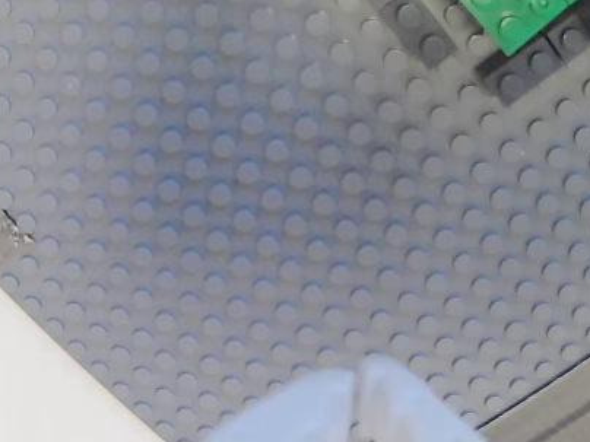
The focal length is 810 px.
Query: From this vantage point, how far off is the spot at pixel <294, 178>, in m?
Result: Around 0.177 meters
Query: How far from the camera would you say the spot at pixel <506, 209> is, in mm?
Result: Around 180 millimeters
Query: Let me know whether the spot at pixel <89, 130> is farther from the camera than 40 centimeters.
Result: No
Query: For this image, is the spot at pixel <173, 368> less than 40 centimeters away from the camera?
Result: Yes
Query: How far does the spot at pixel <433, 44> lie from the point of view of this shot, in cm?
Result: Around 16.3 centimeters
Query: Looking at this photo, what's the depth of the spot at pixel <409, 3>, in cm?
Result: Around 15.9 centimeters
